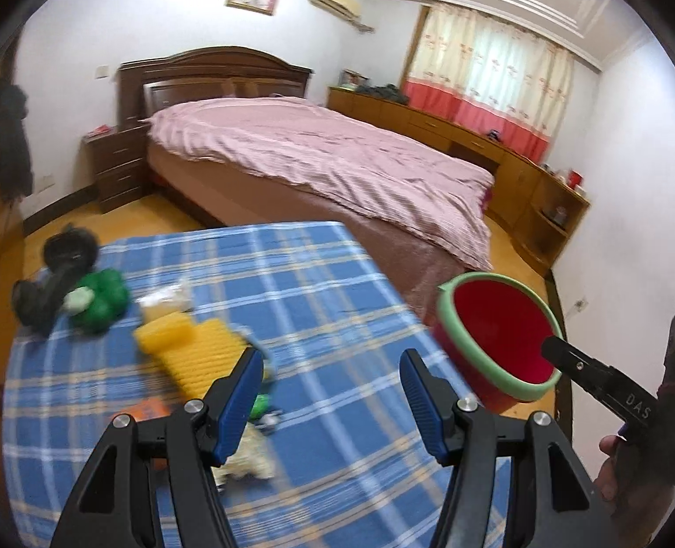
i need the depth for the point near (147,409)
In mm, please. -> 144
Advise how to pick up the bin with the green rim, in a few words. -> Grip the rim and keep it upright.
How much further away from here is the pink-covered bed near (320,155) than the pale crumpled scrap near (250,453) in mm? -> 834
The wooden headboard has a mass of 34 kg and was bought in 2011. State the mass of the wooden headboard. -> 34 kg
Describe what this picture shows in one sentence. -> A two-fingered gripper hovers over a table with a checked cloth and a cluster of small items, in a bedroom with a large bed, a bin and wooden cabinets.
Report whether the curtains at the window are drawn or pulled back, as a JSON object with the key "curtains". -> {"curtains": "drawn"}
